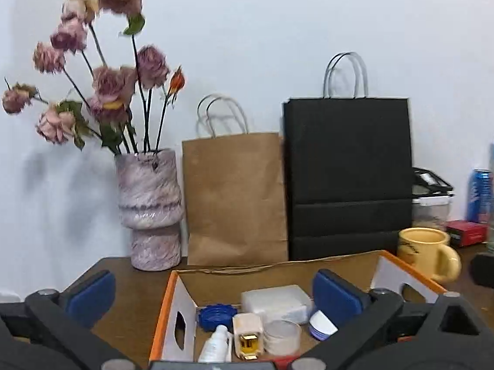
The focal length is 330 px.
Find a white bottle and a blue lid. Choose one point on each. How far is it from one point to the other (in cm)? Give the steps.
White bottle: at (216, 344), depth ≈ 34.2 cm
Blue lid: at (214, 316), depth ≈ 41.6 cm
Offset in the image plane ≈ 0.7 cm
Depth offset = 41.6 − 34.2 = 7.4 cm
Straight-line distance = √(offset in the image plane² + depth offset²) = √(0.7² + 7.4²) = 7.4 cm
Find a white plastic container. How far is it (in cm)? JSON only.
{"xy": [275, 301], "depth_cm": 40.9}
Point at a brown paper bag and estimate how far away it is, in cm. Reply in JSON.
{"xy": [234, 199], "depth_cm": 65.0}
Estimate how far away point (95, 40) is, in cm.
68.7
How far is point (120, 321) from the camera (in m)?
0.452
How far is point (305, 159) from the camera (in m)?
0.586
